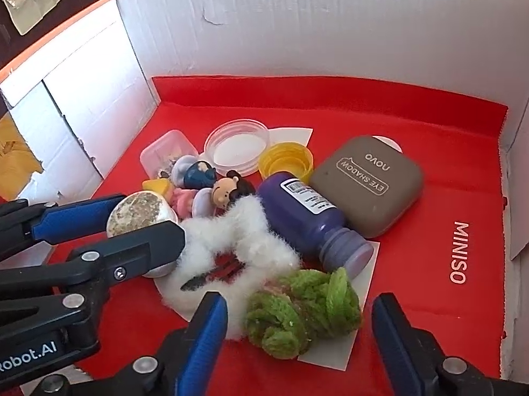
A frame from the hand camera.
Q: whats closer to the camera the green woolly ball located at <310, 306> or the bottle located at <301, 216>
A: green woolly ball
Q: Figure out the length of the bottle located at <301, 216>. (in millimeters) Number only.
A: 60
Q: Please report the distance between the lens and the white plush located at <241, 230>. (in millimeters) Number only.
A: 149
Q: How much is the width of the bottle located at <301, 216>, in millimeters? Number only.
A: 26
